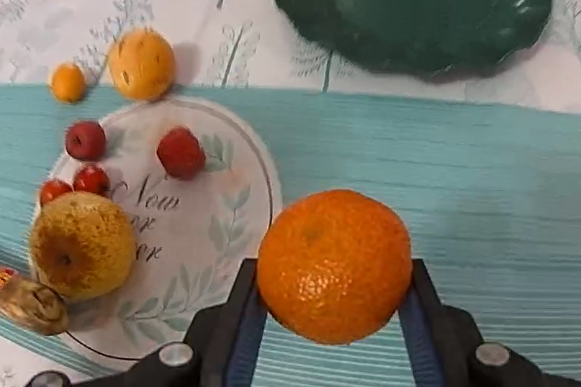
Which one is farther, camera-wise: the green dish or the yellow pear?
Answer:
The green dish.
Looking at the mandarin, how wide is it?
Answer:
Approximately 38 millimeters.
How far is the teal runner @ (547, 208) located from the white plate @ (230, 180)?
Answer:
Approximately 207 millimeters.
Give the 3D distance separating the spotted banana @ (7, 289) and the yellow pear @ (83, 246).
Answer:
Approximately 76 millimeters.
